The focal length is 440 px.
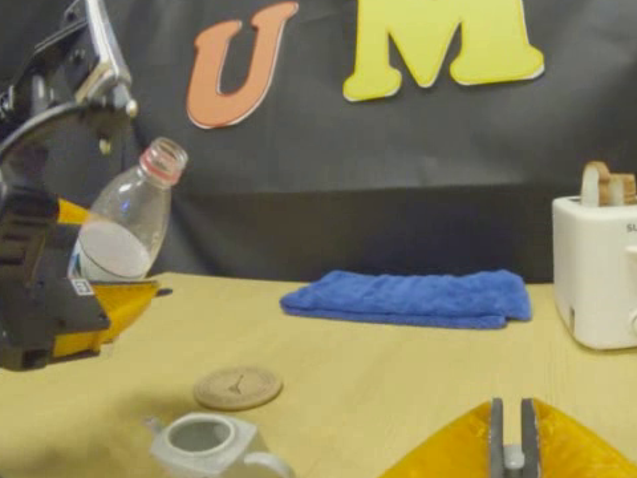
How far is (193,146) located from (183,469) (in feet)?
3.258

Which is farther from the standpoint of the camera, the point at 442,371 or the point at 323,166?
the point at 323,166

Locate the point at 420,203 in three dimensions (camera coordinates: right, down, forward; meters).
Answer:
(0.173, -0.070, 0.735)

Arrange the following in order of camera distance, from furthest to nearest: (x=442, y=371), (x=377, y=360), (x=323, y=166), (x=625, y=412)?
(x=323, y=166) > (x=377, y=360) > (x=442, y=371) > (x=625, y=412)

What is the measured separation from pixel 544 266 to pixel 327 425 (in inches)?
19.07

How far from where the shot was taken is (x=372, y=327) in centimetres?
58.1

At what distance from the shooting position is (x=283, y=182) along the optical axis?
0.908 m

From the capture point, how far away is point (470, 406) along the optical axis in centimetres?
32.9

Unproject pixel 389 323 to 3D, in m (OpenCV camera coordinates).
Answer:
(0.093, 0.129, 0.584)

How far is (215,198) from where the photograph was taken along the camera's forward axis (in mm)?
1043

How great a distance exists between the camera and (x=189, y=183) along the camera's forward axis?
1.100 meters

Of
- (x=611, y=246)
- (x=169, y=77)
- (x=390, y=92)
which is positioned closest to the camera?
(x=611, y=246)

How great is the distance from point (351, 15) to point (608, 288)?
755mm

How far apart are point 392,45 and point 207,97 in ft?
1.707

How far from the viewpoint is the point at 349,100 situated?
31.41 inches

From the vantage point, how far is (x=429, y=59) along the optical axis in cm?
68.5

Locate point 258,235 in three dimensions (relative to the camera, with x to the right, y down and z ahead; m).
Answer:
(-0.138, -0.009, 0.979)

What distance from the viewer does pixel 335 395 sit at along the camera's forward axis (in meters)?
0.396

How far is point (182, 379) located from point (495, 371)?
350 millimetres

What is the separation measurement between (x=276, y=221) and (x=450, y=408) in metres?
0.664

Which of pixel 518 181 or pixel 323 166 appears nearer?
pixel 518 181

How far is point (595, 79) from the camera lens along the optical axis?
1.684 ft

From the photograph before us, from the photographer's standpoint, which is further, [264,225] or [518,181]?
[264,225]
